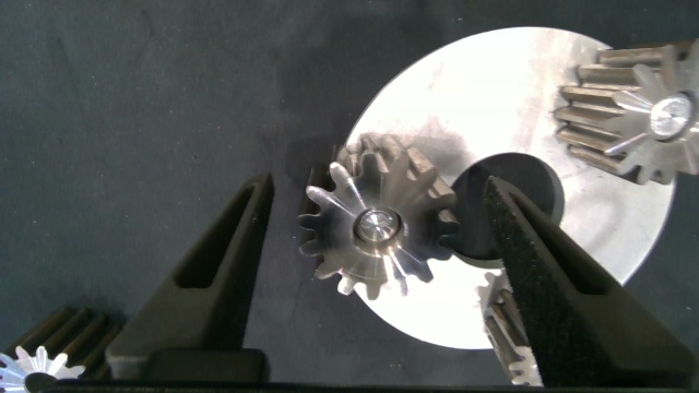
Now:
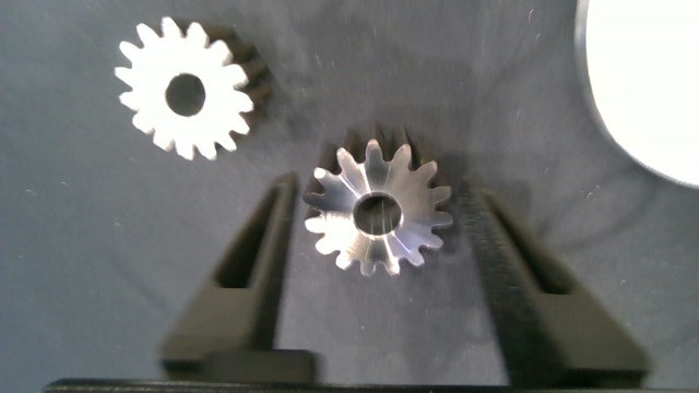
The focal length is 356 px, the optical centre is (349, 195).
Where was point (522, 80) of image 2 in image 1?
[330, 294]
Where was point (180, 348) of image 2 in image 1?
on the gripper
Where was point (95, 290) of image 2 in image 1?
out of view
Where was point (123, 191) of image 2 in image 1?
out of view
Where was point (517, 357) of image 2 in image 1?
on the gripper
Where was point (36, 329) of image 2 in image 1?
out of view
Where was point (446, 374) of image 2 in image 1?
out of view
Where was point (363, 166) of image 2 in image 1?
moved
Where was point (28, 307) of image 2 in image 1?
out of view
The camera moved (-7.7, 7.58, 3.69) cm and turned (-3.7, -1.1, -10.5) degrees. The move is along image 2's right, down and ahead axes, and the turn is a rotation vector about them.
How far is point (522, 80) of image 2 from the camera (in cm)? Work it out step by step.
In image 1: (330, 294)
Lens distortion: small
With the camera's turn undone = (330, 294) rotated by (3.7, 1.1, 10.5) degrees = (322, 265)
Disparity in x = 322 − 522 = -200 px
Pixels from centre = 322 − 349 = -27 px
Depth = (focal length × move right − pixels from centre × move ahead) / disparity = (356 × (-7.7) − (-27) × 3.69) / (-200) = (-2741.2 − (-99.63)) / (-200) = -2641.57 / (-200) = 13.2 cm
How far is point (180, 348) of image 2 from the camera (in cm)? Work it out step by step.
In image 1: it moves with the camera, so can't triangulate
Depth ≈ 6.5 cm
